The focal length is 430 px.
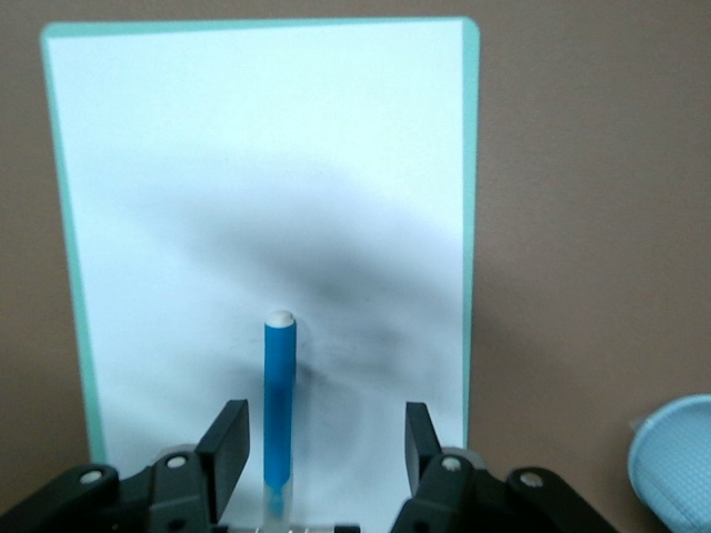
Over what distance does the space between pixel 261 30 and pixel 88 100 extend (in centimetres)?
9.8

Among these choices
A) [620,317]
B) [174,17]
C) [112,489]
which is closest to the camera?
[112,489]

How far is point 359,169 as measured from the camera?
22.6cm

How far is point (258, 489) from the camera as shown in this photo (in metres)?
0.254

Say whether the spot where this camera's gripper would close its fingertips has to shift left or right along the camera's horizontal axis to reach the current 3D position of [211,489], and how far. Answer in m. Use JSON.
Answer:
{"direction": "left", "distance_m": 0.030}

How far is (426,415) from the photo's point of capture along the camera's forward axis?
0.143 meters

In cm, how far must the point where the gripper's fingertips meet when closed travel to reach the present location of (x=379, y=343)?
8.2

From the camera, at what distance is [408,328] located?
0.239 metres

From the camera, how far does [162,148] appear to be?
0.739 feet

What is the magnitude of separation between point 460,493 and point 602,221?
0.607 feet

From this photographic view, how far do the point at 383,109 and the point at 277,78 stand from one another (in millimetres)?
57

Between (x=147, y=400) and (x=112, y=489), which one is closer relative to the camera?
(x=112, y=489)

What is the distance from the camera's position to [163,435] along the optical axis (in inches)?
9.83

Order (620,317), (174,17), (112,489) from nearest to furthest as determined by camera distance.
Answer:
(112,489) → (174,17) → (620,317)

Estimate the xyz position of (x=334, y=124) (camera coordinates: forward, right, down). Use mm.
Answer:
(223, -12, -74)

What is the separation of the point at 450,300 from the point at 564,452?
0.116 m

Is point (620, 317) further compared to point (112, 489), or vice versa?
point (620, 317)

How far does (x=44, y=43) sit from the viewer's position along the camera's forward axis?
0.715ft

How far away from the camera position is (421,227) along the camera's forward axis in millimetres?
230

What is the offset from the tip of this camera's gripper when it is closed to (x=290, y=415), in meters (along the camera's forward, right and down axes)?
(0.076, -0.027, 0.023)

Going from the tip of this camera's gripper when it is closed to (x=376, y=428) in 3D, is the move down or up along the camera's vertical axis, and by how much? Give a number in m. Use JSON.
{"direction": "down", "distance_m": 0.033}

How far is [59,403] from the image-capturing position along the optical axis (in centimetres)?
24.9

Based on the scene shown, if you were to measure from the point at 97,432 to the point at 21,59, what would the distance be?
0.207 m

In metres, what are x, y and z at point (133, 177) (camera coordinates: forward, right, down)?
(0.228, -0.120, -0.049)

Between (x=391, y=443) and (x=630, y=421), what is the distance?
0.139 m

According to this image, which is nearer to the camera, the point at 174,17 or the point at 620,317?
the point at 174,17

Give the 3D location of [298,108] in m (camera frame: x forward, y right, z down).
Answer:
(0.222, -0.031, -0.083)
